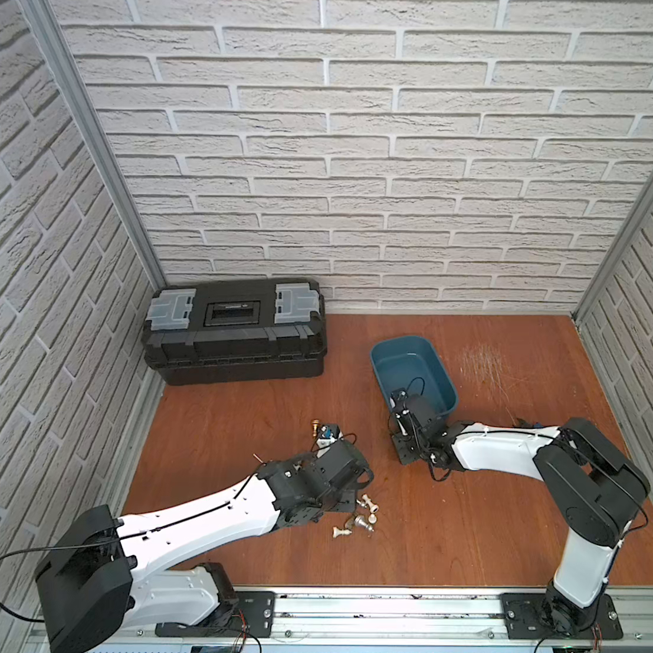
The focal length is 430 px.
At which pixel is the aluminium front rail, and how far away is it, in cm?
(312, 619), 77.0 cm
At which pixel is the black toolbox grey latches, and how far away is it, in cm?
(251, 330), 95.4 cm
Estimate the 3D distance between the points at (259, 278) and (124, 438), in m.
0.529
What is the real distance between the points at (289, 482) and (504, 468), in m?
0.305
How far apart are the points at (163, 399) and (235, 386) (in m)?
0.173
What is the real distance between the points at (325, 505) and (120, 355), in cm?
65.8
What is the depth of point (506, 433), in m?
0.616
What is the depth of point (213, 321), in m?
0.976
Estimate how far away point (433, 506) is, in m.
0.888
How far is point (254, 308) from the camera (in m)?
0.990
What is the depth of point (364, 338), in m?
1.183
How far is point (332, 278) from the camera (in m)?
1.185
